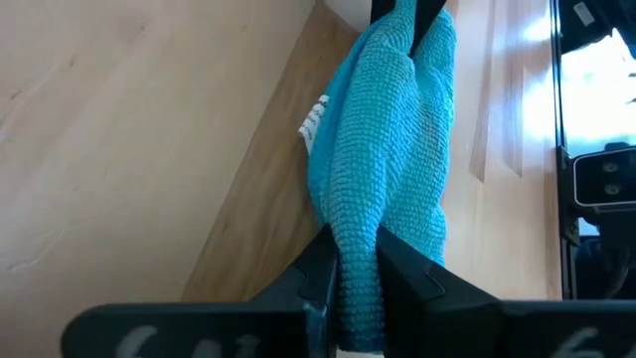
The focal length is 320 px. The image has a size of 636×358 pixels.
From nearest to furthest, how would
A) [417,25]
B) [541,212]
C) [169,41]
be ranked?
[169,41], [417,25], [541,212]

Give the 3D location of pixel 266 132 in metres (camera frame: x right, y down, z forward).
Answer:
(-0.018, -0.017, 0.108)

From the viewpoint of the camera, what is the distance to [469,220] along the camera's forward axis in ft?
0.541

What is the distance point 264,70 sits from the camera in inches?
4.44

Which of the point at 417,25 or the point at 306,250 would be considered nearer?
the point at 306,250

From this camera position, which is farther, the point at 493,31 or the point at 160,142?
the point at 493,31

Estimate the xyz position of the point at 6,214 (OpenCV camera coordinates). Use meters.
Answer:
(-0.067, 0.007, 0.068)

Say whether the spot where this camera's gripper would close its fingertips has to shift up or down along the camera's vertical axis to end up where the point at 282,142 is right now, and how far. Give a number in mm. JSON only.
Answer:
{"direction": "up", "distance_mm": 33}

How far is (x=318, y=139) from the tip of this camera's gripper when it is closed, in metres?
0.036

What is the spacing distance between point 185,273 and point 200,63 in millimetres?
63

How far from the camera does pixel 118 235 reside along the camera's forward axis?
0.079m

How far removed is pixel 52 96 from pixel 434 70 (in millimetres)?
122

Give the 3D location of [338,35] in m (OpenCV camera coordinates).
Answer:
(0.008, -0.064, 0.138)

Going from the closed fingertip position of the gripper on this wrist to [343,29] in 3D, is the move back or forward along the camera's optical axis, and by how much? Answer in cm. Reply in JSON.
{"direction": "forward", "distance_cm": 3.1}

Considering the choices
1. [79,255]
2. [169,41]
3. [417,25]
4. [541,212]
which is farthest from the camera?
[541,212]

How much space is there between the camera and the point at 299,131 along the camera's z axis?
0.115m

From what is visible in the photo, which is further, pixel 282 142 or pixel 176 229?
pixel 282 142

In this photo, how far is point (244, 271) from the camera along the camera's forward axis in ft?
0.312

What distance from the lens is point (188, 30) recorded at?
9.9cm

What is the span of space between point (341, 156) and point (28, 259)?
0.258ft

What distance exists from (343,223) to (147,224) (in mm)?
51

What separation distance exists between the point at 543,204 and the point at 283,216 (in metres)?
0.199

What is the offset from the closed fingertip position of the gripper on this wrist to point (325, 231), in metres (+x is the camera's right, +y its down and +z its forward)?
(-0.009, -0.004, -0.010)

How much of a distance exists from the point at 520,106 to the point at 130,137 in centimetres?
24.5

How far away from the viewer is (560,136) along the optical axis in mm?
264

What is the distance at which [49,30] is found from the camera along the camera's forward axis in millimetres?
79

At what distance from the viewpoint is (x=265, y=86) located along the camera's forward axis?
112 millimetres
